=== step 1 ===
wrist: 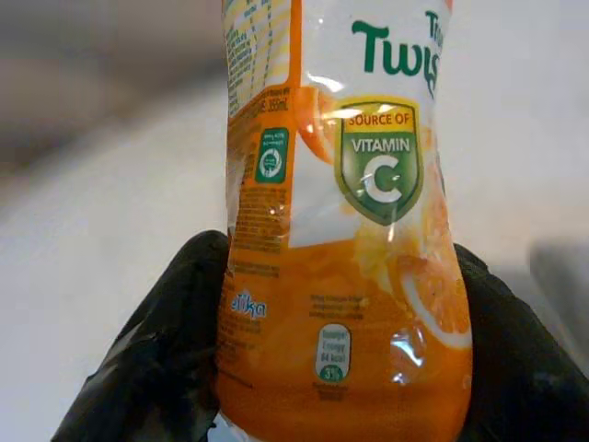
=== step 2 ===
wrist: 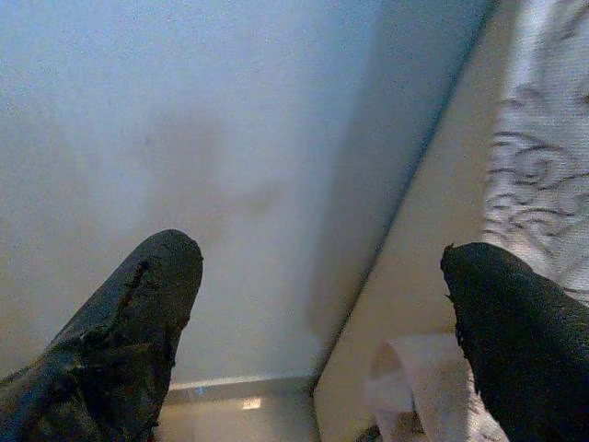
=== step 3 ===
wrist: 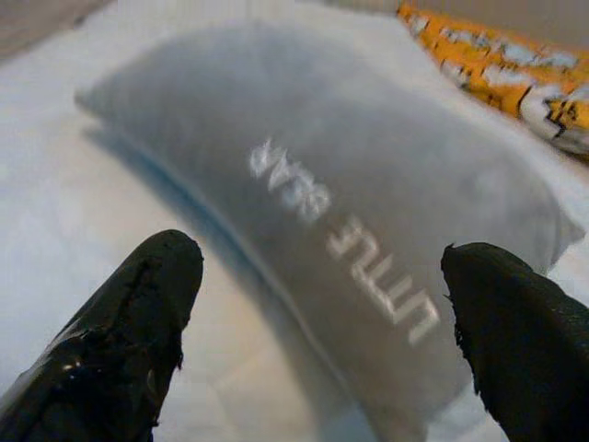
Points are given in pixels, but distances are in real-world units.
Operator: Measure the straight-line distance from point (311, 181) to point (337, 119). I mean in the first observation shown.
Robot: 0.5in
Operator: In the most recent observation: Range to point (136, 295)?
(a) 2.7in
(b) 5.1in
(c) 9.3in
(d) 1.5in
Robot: a
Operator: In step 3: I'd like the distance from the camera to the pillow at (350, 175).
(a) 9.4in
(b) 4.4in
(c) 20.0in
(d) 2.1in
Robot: a
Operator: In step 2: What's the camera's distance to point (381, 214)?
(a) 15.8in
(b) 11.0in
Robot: a
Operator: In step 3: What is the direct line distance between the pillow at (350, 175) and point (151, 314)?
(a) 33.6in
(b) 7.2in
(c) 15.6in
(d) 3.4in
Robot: b
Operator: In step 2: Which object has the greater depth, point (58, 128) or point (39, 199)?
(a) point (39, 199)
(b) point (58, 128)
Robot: a
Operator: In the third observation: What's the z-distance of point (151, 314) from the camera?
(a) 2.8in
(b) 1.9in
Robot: a
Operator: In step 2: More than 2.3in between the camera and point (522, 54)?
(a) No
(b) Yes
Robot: b
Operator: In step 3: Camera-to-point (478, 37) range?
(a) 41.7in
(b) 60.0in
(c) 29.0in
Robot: a
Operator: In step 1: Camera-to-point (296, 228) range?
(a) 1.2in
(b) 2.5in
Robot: b
